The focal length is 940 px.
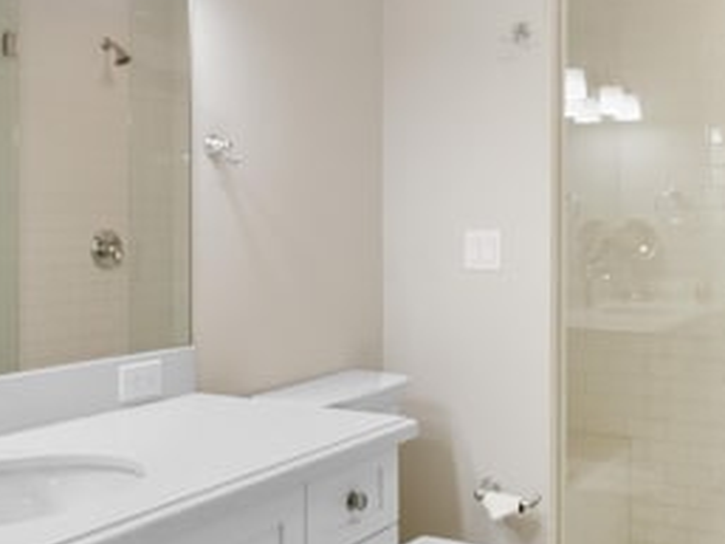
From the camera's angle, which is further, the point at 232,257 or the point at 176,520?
the point at 232,257

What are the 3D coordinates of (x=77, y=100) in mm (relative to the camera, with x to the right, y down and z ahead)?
(-574, -351, 1925)

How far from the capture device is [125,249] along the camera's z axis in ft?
6.63

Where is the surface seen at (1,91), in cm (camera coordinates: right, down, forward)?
(-67, -34, 179)

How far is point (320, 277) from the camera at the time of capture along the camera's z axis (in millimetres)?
2580

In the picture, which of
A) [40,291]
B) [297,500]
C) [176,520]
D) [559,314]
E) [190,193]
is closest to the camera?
[176,520]

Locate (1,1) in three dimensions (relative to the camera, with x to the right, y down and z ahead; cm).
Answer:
(-67, -51, 177)

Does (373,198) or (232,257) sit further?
(373,198)

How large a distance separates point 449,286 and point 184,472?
4.54ft

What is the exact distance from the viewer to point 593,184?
8.59ft

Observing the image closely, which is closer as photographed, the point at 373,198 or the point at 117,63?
the point at 117,63

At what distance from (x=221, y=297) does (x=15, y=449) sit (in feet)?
2.38

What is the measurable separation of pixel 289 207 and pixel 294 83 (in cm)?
33

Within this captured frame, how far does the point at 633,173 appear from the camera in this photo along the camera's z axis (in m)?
2.61

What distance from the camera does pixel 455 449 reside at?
107 inches

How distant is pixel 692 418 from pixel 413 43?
135cm

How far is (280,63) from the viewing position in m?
2.41

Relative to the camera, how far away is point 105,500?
52.4 inches

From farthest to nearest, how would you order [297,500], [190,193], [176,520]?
[190,193] > [297,500] > [176,520]

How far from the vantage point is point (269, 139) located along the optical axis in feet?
7.83

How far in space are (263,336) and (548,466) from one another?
2.84ft

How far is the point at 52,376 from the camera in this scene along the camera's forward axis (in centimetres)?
184

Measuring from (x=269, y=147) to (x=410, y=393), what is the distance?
868 millimetres
